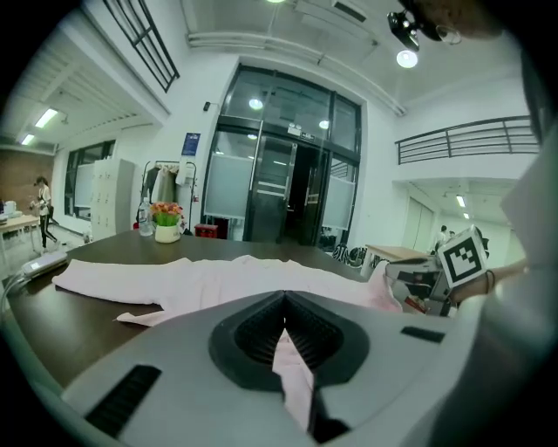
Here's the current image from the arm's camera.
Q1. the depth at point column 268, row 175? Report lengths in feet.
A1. 8.6

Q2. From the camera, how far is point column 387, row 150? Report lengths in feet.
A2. 9.3

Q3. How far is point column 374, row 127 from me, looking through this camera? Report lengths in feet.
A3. 8.8

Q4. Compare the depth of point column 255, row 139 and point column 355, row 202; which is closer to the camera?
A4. point column 255, row 139

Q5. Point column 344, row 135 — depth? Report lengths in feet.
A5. 9.7

